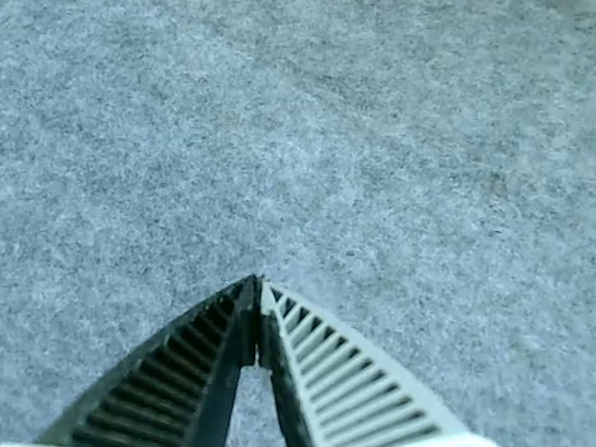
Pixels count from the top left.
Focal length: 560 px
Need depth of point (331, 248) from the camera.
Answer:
Approx. 17.9 centimetres.
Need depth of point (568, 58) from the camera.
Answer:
Approx. 21.2 centimetres.
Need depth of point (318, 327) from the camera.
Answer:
Approx. 10.9 centimetres.
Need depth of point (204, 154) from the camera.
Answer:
Approx. 18.8 centimetres.
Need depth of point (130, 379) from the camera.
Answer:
Approx. 9.3 centimetres.
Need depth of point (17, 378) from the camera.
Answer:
Approx. 16.0 centimetres.
